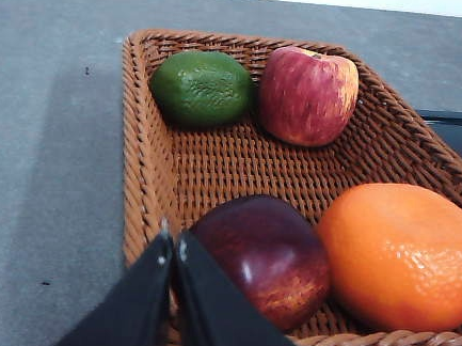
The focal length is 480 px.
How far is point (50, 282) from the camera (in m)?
0.258
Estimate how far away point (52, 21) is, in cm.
56.3
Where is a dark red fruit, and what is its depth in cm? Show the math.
Position in the image: (271, 260)
Endpoints: (227, 203), (318, 306)
Size in pixels = sqrt((318 - 227)^2 + (306 - 203)^2) = 137 px
True size ≈ 5.7 cm
Distance from the camera = focal length * true size / size in pixels = 480 * 5.7 / 137 = 20.0 cm
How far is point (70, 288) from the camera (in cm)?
25.6
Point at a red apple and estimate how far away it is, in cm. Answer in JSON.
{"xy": [308, 94], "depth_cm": 33.6}
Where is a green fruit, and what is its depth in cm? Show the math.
Position in the image: (202, 88)
Endpoints: (202, 51), (202, 128)
Size in pixels = 128 - 51 = 77 px
True size ≈ 5.8 cm
Distance from the camera = focal length * true size / size in pixels = 480 * 5.8 / 77 = 36.2 cm
